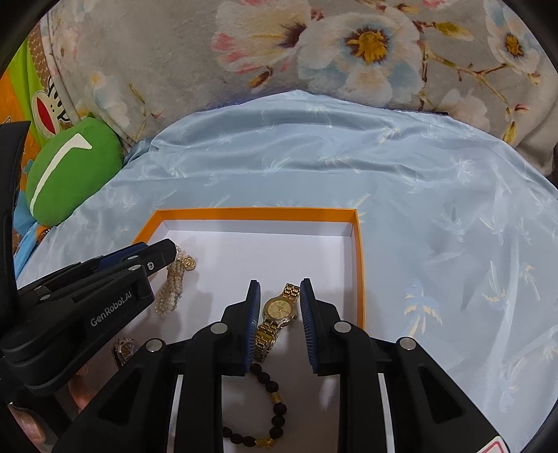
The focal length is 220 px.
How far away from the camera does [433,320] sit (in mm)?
119

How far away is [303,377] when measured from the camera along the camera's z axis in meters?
0.113

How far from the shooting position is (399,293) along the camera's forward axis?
142mm

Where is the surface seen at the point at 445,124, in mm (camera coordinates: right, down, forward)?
(290, -194, 258)

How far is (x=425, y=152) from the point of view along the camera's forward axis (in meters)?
0.227

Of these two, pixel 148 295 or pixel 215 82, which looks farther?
pixel 215 82

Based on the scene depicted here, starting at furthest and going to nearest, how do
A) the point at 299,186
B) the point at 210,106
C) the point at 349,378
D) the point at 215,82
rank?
the point at 210,106 → the point at 215,82 → the point at 299,186 → the point at 349,378

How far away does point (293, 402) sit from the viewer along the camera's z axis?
0.335 ft

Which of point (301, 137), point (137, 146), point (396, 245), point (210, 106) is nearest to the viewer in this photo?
point (396, 245)

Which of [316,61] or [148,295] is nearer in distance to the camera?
[148,295]

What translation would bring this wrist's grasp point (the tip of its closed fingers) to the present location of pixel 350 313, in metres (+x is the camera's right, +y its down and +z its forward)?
(0.047, 0.018, 0.007)

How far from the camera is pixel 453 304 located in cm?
12.0

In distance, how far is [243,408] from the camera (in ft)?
0.334

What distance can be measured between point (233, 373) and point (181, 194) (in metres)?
0.277

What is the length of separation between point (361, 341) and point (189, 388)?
60 mm

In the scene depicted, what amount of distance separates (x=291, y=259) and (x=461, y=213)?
18.9 centimetres

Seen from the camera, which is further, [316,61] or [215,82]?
[215,82]

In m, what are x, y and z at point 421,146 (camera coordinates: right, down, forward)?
(0.194, -0.121, 0.233)

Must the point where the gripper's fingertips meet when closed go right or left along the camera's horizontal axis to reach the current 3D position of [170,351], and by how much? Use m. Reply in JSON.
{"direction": "left", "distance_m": 0.043}

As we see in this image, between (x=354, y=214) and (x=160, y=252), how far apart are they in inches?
5.90

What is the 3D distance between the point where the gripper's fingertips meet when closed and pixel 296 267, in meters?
0.046

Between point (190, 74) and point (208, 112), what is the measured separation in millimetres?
100

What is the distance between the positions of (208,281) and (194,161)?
24.1 cm

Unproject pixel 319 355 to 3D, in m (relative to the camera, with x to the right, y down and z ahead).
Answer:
(0.014, 0.043, 0.067)

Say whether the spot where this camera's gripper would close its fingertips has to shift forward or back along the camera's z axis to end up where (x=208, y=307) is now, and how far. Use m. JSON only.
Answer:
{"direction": "forward", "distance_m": 0.028}

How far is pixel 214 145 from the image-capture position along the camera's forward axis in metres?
0.330

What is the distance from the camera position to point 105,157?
39.0cm
